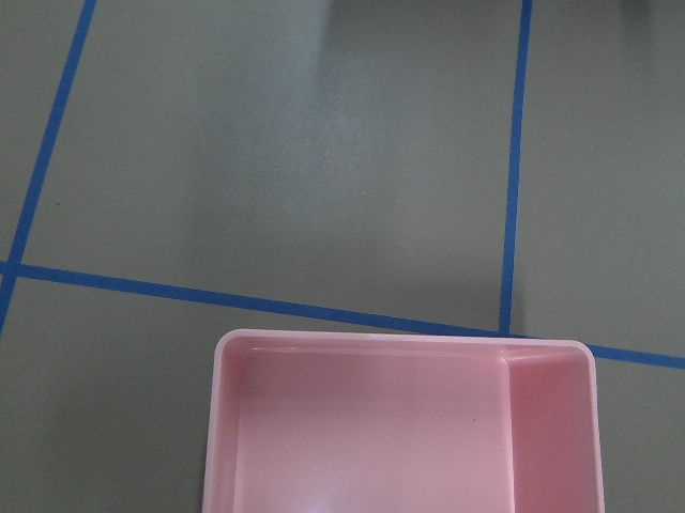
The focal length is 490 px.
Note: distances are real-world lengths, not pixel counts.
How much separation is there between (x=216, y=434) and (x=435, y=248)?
9.38 inches

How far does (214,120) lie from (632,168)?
15.57 inches

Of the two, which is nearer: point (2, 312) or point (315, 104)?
point (2, 312)

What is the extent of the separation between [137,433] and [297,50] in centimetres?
35.0

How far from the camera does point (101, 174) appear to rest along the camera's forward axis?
406mm

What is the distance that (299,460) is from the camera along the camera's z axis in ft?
1.263

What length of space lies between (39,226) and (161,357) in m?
0.143

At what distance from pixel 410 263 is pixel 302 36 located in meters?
0.231

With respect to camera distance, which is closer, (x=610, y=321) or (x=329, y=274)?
(x=329, y=274)

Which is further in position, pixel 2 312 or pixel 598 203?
pixel 598 203

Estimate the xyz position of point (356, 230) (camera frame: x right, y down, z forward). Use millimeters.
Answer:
(11, -21, 428)

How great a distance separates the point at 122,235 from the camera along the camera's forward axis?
0.400 metres

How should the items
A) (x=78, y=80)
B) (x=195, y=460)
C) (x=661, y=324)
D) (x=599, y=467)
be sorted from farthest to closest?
(x=661, y=324) > (x=78, y=80) > (x=195, y=460) > (x=599, y=467)

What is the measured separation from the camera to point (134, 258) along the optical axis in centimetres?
39.8

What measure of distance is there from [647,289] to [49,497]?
1.719 feet

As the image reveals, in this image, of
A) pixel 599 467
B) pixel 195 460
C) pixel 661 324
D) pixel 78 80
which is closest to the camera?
pixel 599 467

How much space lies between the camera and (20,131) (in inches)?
15.91

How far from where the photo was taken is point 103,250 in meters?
0.395

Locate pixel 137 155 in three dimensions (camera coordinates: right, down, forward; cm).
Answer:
(-17.2, -8.3, 41.4)

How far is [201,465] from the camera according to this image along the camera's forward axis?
37.6 cm

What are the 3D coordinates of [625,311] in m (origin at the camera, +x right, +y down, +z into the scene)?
(0.256, 0.052, 0.449)

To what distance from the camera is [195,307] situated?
397 millimetres

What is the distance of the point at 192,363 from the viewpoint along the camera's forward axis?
0.389 meters
